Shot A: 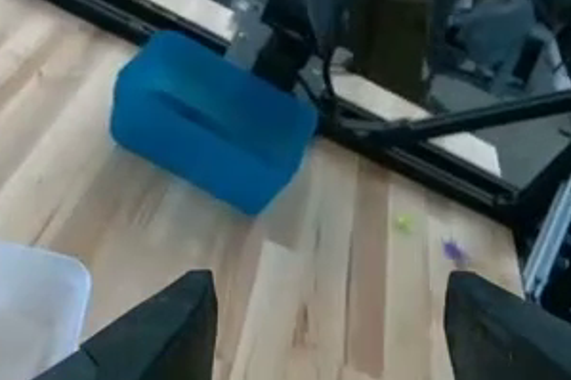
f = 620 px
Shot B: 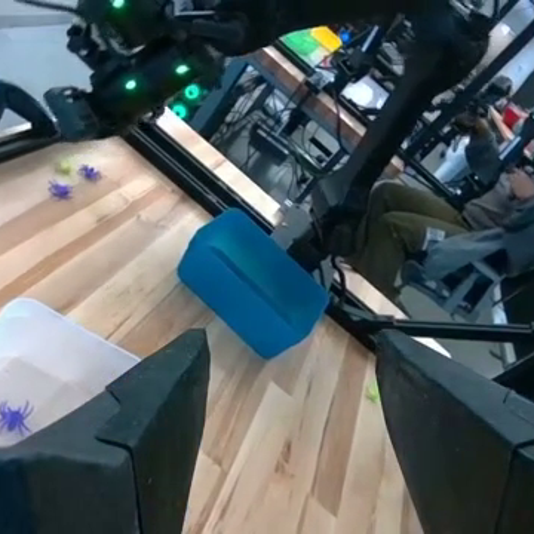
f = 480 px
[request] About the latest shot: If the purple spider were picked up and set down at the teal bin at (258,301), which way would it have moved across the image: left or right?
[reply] Right.
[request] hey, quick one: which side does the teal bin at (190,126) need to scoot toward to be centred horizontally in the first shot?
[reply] Right.
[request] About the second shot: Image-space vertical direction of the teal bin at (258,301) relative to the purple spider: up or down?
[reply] Up.
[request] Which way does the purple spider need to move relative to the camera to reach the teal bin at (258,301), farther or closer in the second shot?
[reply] Farther.
